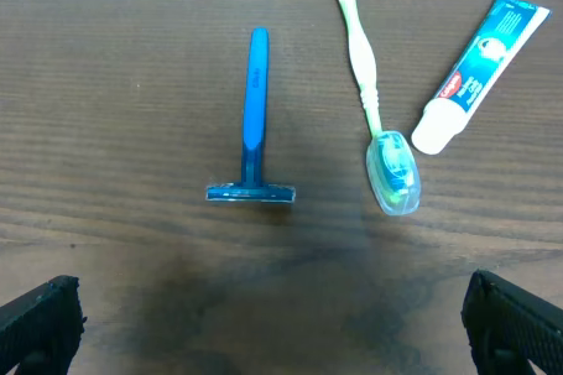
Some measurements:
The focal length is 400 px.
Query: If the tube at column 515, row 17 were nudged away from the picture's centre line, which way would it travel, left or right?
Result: right
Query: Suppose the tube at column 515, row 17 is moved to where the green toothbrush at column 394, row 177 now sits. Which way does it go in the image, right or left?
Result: left
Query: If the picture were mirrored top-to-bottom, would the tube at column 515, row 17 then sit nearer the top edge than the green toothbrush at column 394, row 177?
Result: no
